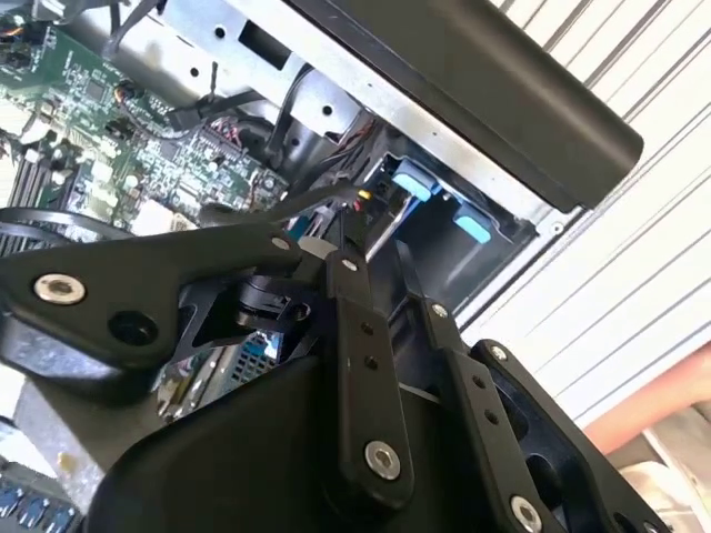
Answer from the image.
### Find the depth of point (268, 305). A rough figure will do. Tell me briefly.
Point (268, 305) lies at roughly 4 inches from the camera.

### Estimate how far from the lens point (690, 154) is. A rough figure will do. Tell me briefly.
Looking through the camera, point (690, 154) is about 12 inches away.

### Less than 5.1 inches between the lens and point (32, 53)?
No.

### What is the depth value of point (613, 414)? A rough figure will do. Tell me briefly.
The depth at point (613, 414) is 21 inches.

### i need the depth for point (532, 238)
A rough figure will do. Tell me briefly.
The camera is separated from point (532, 238) by 7 inches.

